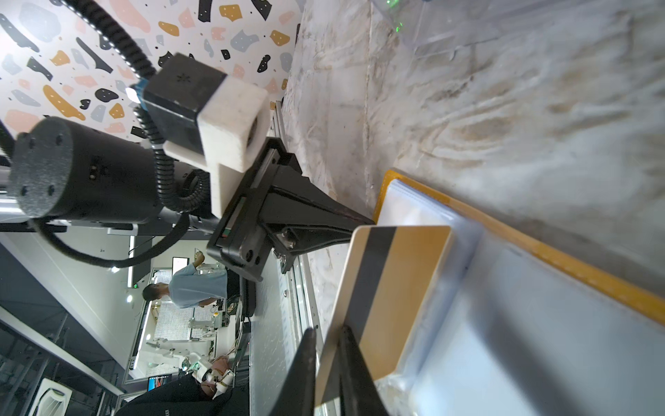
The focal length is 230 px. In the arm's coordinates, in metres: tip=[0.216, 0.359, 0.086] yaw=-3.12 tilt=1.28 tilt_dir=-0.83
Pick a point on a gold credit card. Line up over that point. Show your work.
Gold credit card: pixel (392, 288)
Where the gripper would land: (380, 333)
Offset right in the picture ≈ 0.013 m
Offset up in the picture ≈ 0.018 m
Picture right, in the arm's axes = (cos(yaw), sin(yaw)) = (cos(-3.12), sin(-3.12)) = (-1.000, -0.022)
Picture up, in the arm's axes = (-sin(yaw), cos(yaw)) = (0.022, -1.000)
Move = offset right * picture right + offset up * picture up = 0.013 * (-1.000, -0.022) + 0.018 * (0.022, -1.000) = (-0.013, -0.018) m
Target = tip + move = (0.216, 0.359) + (-0.013, -0.018) = (0.203, 0.341) m
Length of the move = sqrt((-0.013)^2 + (-0.018)^2) = 0.022 m
Already lined up (within 0.02 m)? 0.022 >= 0.02, so no
